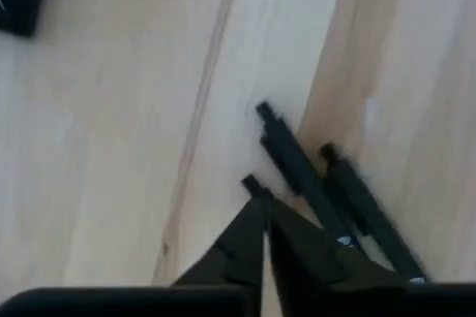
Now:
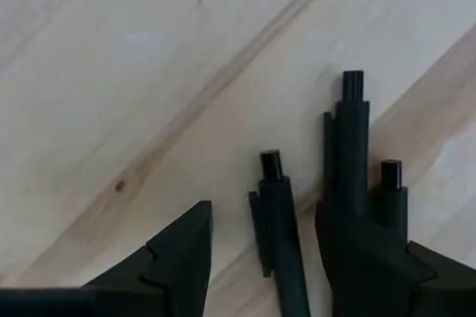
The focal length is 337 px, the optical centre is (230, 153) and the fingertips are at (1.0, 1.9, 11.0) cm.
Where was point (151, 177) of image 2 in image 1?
[180, 231]
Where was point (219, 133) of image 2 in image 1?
[206, 183]
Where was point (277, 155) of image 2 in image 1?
[251, 176]
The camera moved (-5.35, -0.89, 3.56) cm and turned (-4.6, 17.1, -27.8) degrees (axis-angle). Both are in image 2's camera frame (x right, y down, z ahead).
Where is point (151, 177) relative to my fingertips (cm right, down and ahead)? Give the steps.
Same point in image 1: (180, 231)
Lens distortion: small
Without the rotation = (180, 231) rotated by (4.6, -17.1, 27.8) degrees = (46, 150)
Shift in x = 46 − 151 = -105 px
Pixels from centre = 46 − 230 = -184 px
Depth = (focal length × move right − pixels from centre × move ahead) ÷ shift = (337 × (-5.35) − (-184) × 3.56) ÷ (-105) = (-1802.95 − (-655.04)) ÷ (-105) = -1147.91 ÷ (-105) = 10.9 cm
Right of the camera = (x − centre x) × depth ÷ focal length = (151 − 230) × 10.9 ÷ 337 = -2.6 cm
Down from the camera = (y − centre y) × depth ÷ focal length = (177 − 153) × 10.9 ÷ 337 = 0.8 cm
Offset = (right, down, depth) − fingertips = (-2.6, 0.8, 10.9) − (1.0, 1.9, 11.0) = (-3.6, -1.1, -0.1) cm
Between the fingers? maybe
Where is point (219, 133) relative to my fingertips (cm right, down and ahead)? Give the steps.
Same point in image 1: (206, 183)
Lens distortion: small
Without the rotation = (206, 183) rotated by (4.6, -17.1, 27.8) degrees = (98, 117)
Shift in x = 98 − 219 = -121 px
Pixels from centre = 98 − 230 = -132 px
Depth = (focal length × move right − pixels from centre × move ahead) ÷ shift = (337 × (-5.35) − (-132) × 3.56) ÷ (-121) = (-1802.95 − (-469.92)) ÷ (-121) = -1333.03 ÷ (-121) = 11.0 cm
Right of the camera = (x − centre x) × depth ÷ focal length = (219 − 230) × 11.0 ÷ 337 = -0.4 cm
Down from the camera = (y − centre y) × depth ÷ focal length = (133 − 153) × 11.0 ÷ 337 = -0.7 cm
Offset = (right, down, depth) − fingertips = (-0.4, -0.7, 11.0) − (1.0, 1.9, 11.0) = (-1.4, -2.6, 0.0) cm
Between the fingers? no
